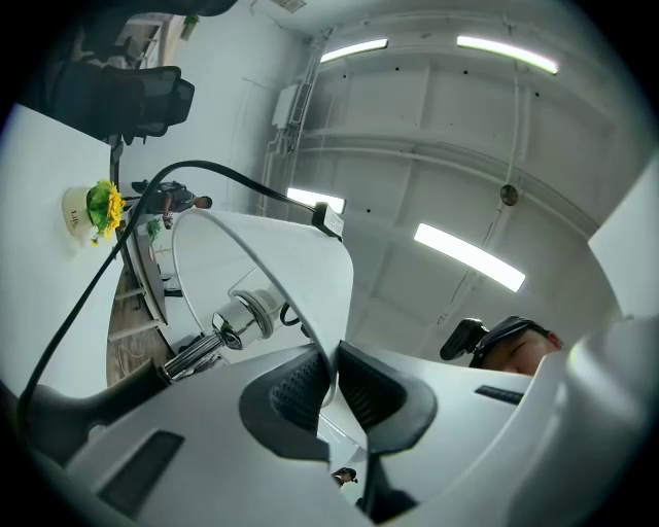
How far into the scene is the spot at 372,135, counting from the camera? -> 6.6 feet
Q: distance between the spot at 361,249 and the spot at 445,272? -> 4.9 feet
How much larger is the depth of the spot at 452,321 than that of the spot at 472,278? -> 1.1 feet
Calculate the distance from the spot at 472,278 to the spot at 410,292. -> 3.3 feet
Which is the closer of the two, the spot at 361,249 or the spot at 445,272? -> The spot at 445,272
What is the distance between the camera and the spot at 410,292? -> 8.2 feet
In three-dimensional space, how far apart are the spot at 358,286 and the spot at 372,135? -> 9.0 feet
